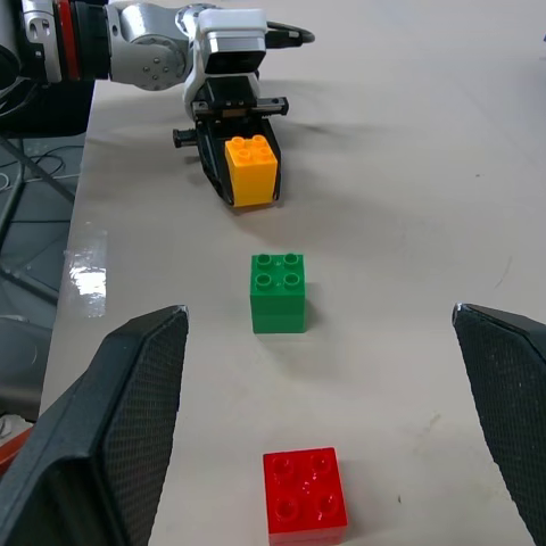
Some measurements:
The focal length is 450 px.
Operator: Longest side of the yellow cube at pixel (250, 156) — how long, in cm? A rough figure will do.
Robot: About 4 cm, I think.
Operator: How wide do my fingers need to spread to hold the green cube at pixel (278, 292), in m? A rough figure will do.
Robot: Looks like 0.03 m.
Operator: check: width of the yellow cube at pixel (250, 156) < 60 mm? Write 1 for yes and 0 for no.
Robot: 1
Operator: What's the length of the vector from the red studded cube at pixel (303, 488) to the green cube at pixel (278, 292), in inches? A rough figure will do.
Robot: About 4 in apart.
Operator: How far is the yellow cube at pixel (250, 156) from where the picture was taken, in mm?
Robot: Maybe 286 mm.
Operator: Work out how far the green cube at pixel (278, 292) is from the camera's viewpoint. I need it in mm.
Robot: About 224 mm.
